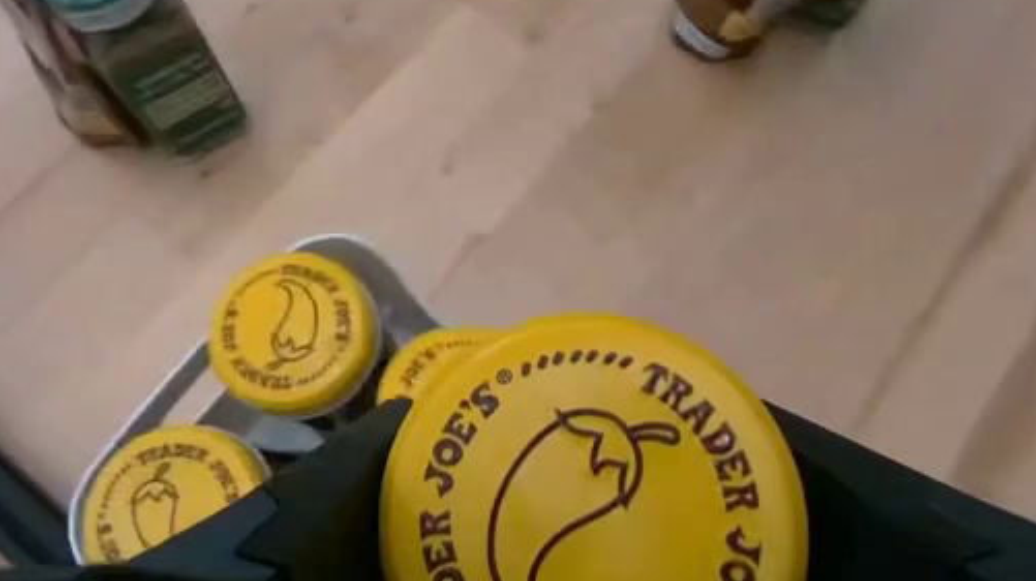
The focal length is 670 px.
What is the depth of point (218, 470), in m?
0.18
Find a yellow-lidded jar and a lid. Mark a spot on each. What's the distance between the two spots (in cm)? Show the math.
Yellow-lidded jar: at (294, 327), depth ~ 19.0 cm
Lid: at (592, 511), depth ~ 7.4 cm
Offset in the image plane ~ 7.1 cm
Depth offset = 19.0 - 7.4 = 11.6 cm
Distance = sqrt(offset in the image plane**2 + depth offset**2) = sqrt(7.1**2 + 11.6**2) = 13.6 cm
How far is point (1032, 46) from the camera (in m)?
0.37
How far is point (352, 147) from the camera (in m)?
0.33
